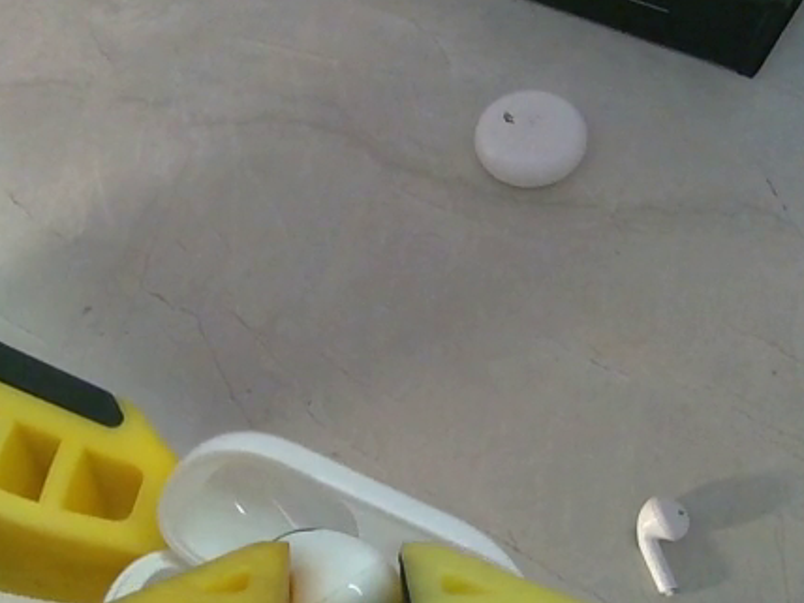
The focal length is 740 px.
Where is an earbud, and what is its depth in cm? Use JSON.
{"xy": [664, 519], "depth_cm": 25.2}
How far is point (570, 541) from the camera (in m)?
0.26
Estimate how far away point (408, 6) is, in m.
0.41
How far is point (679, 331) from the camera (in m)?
0.29
